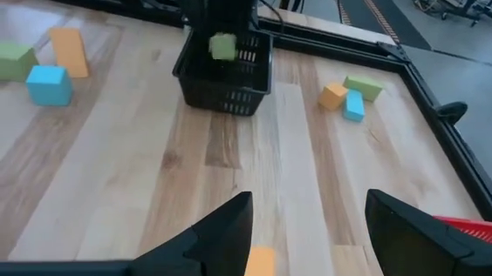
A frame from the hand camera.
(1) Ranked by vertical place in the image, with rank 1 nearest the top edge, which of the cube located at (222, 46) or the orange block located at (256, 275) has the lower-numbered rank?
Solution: The cube
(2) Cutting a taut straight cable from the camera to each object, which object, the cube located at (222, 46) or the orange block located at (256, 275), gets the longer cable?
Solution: The cube
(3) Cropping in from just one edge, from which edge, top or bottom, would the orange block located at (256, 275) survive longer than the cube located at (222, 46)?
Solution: Top
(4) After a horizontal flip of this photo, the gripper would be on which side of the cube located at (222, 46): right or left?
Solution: Left
